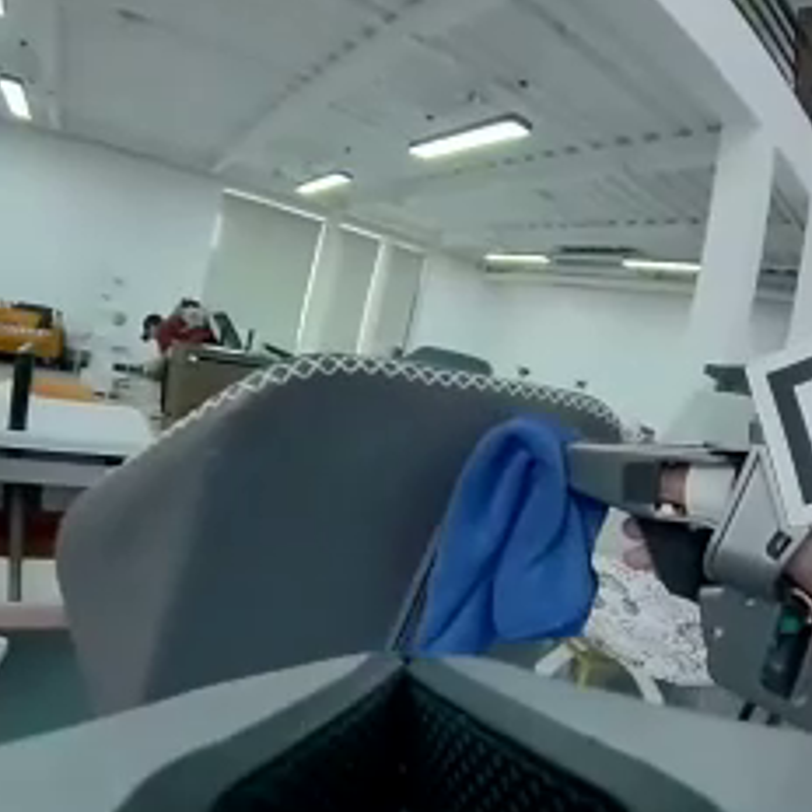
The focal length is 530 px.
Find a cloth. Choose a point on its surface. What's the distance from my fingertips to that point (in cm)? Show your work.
Where the fingertips would meet: pixel (428, 652), depth: about 11.0 cm
Cloth: pixel (512, 572), depth: about 30.7 cm
Forward = object depth - fingertip depth = 30.7 - 11.0 = 19.7 cm
Right of the fingertips: about 6.5 cm
Down from the fingertips: about 4.5 cm
Distance = sqrt(forward^2 + right^2 + down^2) = sqrt(19.7^2 + 6.5^2 + 4.5^2) = 21.2 cm
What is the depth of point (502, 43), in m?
2.60
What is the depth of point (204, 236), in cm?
530.5
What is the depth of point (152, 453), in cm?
26.1
